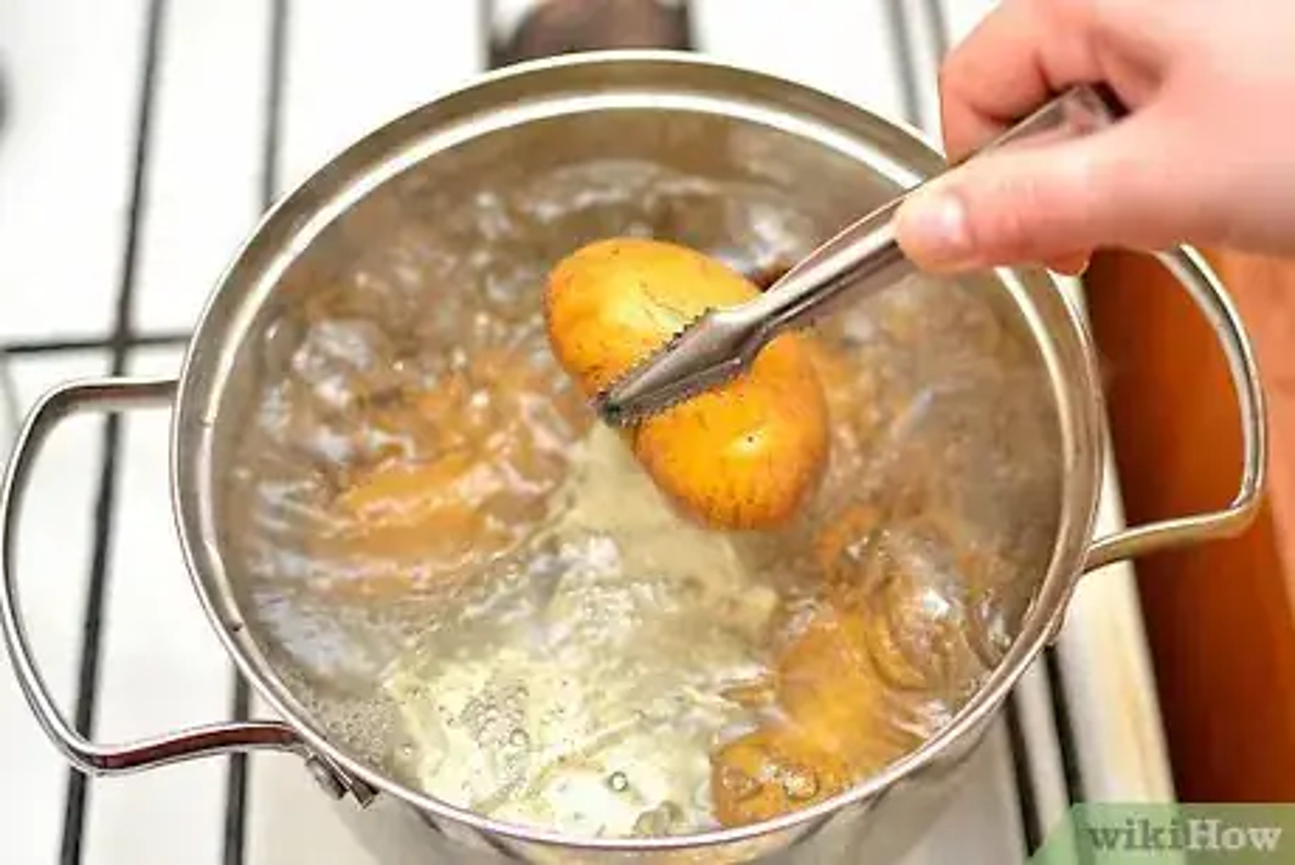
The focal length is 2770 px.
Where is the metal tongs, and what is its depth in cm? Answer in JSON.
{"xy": [815, 283], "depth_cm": 58.4}
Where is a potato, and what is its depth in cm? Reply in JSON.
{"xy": [710, 429], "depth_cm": 65.3}
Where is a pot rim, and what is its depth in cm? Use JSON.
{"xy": [440, 125], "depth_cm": 70.1}
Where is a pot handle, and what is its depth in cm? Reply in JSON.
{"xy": [1251, 429], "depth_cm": 63.7}
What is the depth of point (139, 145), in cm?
79.8
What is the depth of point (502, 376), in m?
0.737
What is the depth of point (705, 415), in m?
0.654
